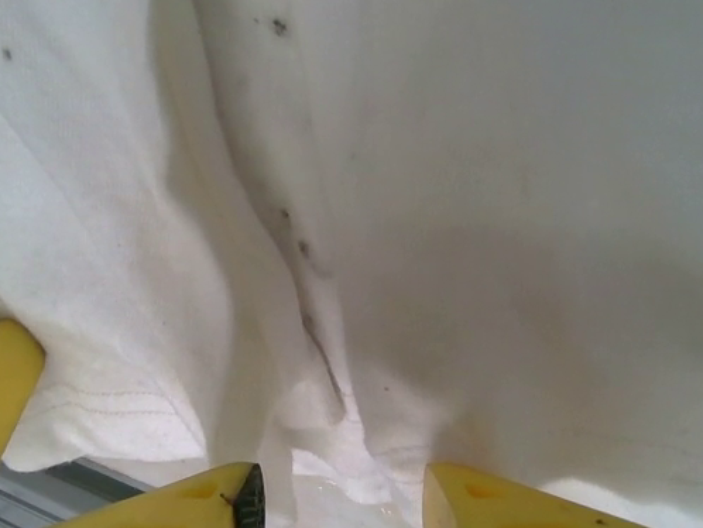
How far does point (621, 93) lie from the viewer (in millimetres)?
68

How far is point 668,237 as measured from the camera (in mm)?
75

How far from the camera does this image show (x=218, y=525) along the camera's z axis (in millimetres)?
68

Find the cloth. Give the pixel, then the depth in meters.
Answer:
(480, 147), 0.078 meters

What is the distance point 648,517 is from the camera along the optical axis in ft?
0.335

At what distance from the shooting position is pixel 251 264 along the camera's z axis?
98 mm

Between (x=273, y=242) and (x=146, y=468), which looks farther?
(x=146, y=468)

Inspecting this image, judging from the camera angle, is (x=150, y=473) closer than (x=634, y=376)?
No

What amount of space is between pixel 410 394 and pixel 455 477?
23 millimetres

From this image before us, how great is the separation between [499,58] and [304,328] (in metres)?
0.058

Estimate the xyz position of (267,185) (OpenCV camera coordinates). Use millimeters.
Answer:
(-14, -13, 94)

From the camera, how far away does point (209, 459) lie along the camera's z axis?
10.8cm

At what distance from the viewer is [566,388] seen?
9.4 cm

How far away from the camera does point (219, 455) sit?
108 millimetres

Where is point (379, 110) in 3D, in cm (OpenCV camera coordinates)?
(0.4, -2.2, 8.0)

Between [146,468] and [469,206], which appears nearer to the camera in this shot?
[469,206]

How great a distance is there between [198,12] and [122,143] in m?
0.024

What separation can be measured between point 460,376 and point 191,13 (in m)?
0.073
